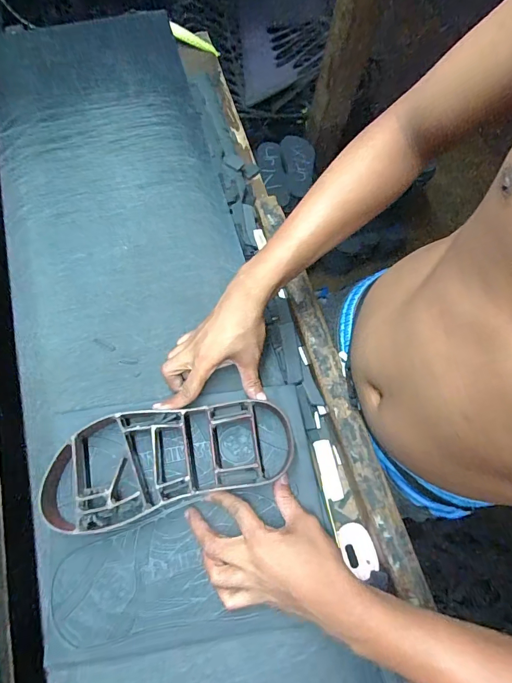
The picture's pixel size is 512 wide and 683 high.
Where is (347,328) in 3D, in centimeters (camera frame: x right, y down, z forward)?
(11.8, -1.8, 52.2)

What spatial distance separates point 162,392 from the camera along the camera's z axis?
0.462 metres

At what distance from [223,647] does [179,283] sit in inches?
16.00

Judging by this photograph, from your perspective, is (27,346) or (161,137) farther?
(161,137)

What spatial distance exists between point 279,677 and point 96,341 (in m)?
0.407

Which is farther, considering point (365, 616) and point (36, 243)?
point (36, 243)

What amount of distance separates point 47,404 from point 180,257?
0.823ft

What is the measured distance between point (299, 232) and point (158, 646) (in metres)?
0.436

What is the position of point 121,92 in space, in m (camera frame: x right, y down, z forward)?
(-0.220, -0.403, 0.604)

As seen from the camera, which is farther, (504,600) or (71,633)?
(504,600)

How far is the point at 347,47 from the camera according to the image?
40.53 inches

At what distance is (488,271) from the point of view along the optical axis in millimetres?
273

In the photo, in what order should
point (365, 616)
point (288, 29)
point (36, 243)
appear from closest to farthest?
point (365, 616) < point (36, 243) < point (288, 29)

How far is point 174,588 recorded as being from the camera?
1.288 ft

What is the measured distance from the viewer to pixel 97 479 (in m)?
0.417

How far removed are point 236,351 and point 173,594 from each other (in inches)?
9.97

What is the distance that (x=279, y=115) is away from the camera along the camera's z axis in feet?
4.801

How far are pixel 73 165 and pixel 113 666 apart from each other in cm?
61.7

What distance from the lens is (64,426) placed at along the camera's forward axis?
1.421ft

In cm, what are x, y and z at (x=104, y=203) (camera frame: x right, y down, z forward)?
(-22.2, -20.1, 54.1)

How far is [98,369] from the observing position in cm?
46.5

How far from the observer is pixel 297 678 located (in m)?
0.386

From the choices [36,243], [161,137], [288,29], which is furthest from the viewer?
[288,29]
